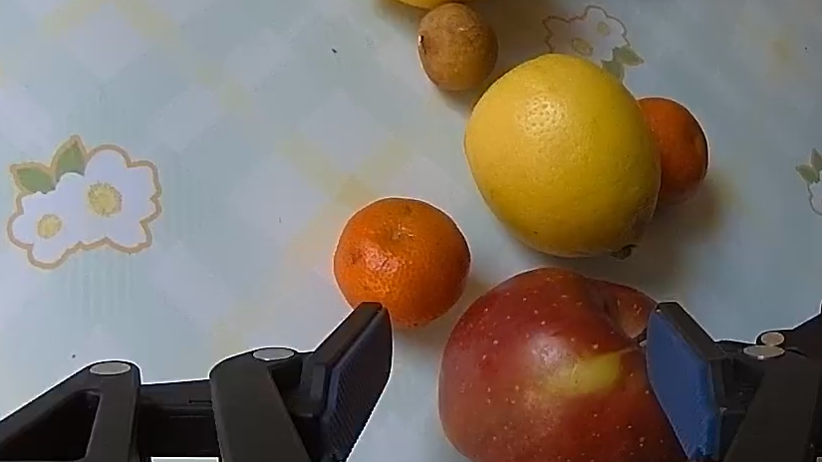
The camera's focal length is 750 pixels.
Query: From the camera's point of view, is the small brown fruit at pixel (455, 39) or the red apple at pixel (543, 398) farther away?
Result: The small brown fruit, it's more distant.
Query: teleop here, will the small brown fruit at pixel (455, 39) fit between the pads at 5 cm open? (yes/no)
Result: yes
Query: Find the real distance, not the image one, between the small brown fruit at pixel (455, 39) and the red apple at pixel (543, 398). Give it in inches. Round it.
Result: Straight line: 5 in.
